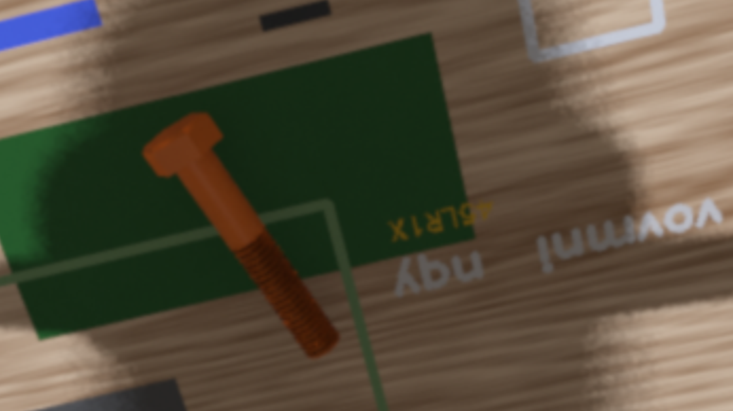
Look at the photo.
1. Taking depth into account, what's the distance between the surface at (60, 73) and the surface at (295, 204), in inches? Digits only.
2.0
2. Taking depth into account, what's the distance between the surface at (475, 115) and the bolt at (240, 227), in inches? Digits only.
1.9
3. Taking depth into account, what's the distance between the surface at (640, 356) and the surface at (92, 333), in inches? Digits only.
4.5
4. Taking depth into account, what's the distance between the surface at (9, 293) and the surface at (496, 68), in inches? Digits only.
4.2
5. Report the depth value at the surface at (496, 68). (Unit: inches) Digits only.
6.7
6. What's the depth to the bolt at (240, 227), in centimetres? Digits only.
16.8
